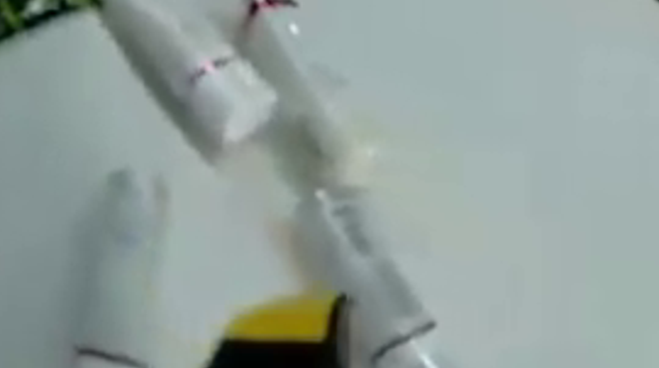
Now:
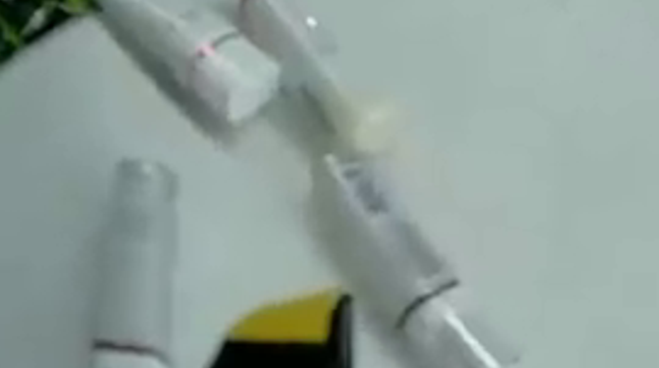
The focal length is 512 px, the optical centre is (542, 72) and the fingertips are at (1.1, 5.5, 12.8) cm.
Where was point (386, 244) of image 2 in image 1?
[368, 283]
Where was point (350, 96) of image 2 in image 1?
[344, 130]
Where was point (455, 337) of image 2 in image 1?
out of view
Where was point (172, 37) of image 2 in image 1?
[172, 47]
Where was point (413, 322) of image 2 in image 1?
[388, 361]
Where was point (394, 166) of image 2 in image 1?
[379, 204]
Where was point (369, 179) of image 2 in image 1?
[357, 218]
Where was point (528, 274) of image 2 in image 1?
[496, 322]
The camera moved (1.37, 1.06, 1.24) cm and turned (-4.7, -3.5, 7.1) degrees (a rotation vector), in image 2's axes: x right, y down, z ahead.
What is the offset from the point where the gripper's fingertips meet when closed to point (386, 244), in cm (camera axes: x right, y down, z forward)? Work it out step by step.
Match in image 1: (368, 283)
Lens distortion: too large to triangulate
Depth ≈ 19.0 cm
Right of the camera ≈ -6.2 cm
Down from the camera ≈ 6.9 cm
Offset = (right, down, depth) − fingertips = (-6.2, 6.9, 19.0) − (1.1, 5.5, 12.8) = (-7.3, 1.4, 6.2) cm
Between the fingers? no
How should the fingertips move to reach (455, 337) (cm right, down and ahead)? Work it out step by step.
Match in image 1: out of view, so can't triangulate
Depth ≈ 17.3 cm
Right of the camera ≈ -3.3 cm
Down from the camera ≈ 10.0 cm
Offset = (right, down, depth) − fingertips = (-3.3, 10.0, 17.3) − (1.1, 5.5, 12.8) = (-4.4, 4.5, 4.5) cm
Between the fingers? no
